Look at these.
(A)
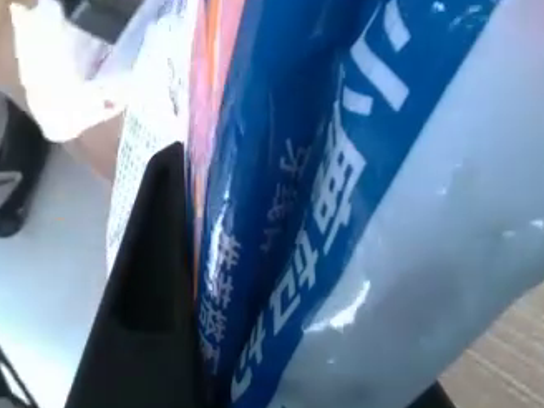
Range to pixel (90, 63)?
~0.60 meters

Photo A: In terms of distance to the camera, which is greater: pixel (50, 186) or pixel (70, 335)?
pixel (50, 186)

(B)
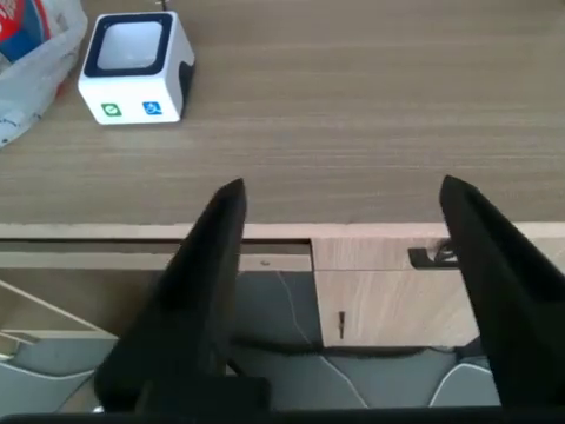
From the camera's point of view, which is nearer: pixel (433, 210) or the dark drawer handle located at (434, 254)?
pixel (433, 210)

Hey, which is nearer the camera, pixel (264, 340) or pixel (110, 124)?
pixel (110, 124)

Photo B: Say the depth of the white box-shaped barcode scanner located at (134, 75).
~0.41 meters

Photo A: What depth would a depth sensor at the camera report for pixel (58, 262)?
~1.72 meters

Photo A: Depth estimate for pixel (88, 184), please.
~1.75 meters

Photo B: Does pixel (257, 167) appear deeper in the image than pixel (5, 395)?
no

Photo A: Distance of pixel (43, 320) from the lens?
~1.67 meters

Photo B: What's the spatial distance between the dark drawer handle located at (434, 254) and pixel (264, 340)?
~0.65 meters

